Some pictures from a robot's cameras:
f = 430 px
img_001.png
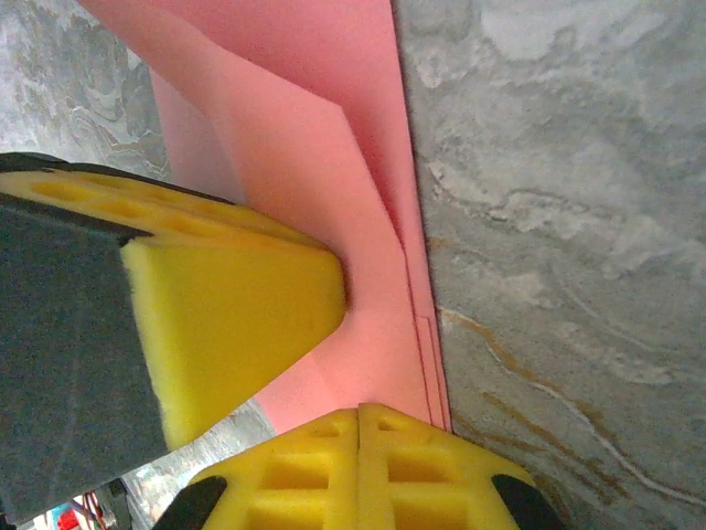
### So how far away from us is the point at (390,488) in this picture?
6.1 centimetres

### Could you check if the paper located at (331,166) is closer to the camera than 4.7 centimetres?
No

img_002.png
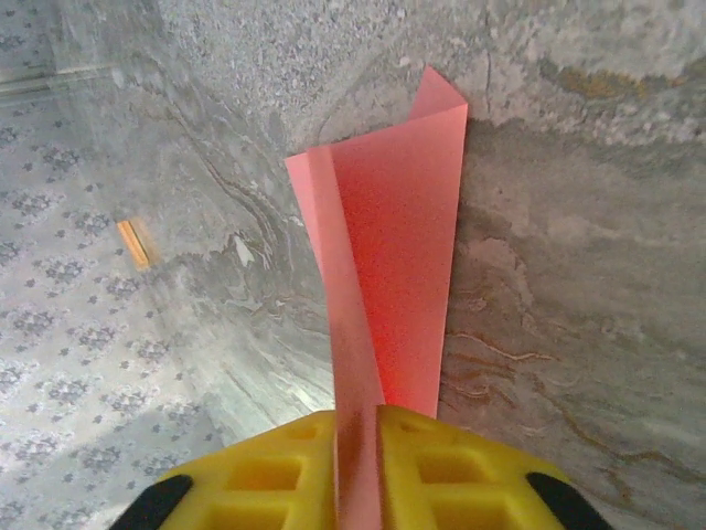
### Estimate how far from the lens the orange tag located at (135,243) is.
54.3 centimetres

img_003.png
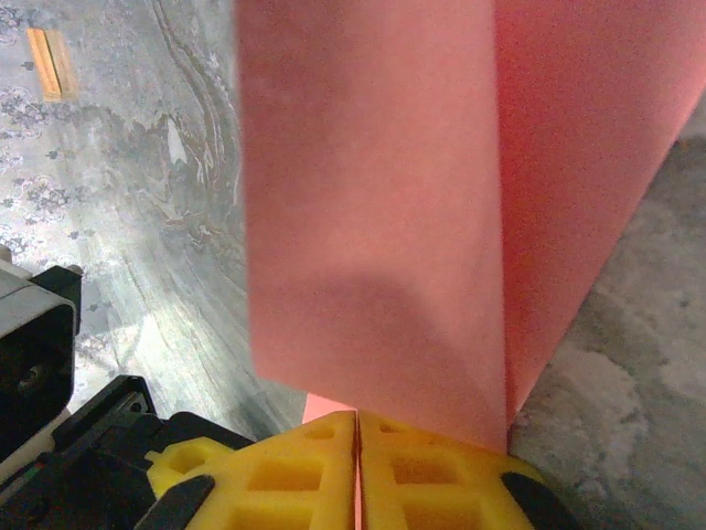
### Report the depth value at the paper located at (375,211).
8.1 centimetres

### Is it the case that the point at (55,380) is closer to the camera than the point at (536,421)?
No

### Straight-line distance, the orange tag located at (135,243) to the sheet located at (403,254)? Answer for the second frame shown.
52.6 centimetres

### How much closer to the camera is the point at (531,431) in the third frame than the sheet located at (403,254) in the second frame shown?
4.2 centimetres

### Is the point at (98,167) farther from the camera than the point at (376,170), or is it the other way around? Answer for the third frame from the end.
The point at (98,167)

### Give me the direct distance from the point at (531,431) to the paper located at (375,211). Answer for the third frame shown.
4.5 centimetres

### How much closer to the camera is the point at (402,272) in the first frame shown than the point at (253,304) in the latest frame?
6.3 centimetres

